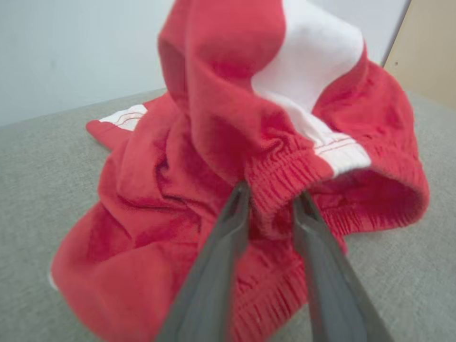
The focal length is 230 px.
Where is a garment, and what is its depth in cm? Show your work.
Pixel: (280, 115)
Opposite edges: (63, 293), (366, 56)
Span in the image = √((366 − 63)² + (293 − 56)²) = 385 px
Real span ≈ 16.9 cm
Depth = focal length × real span / span in the image = 230 × 16.9 / 385 = 10.1 cm
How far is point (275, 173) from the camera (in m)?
0.096
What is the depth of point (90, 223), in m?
0.118
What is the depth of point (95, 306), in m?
0.091
